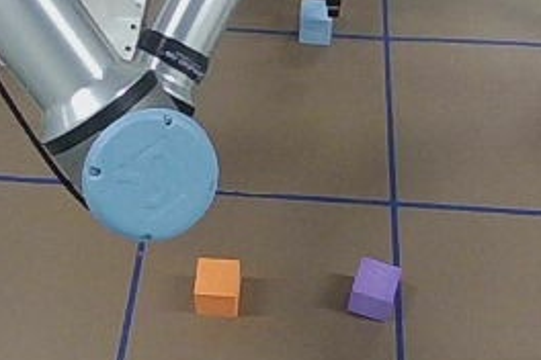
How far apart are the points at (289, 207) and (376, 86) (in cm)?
32.3
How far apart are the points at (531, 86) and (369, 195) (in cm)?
40.9
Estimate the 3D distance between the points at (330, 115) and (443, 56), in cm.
27.5
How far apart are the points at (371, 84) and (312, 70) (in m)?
0.113
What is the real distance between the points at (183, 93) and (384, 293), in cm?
45.6
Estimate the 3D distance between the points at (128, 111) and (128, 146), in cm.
3.1
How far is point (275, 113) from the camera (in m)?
1.346
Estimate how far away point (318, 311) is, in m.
1.121
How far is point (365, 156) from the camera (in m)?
1.290
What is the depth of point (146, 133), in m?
0.615
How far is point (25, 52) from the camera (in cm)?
60.6
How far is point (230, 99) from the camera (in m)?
1.370
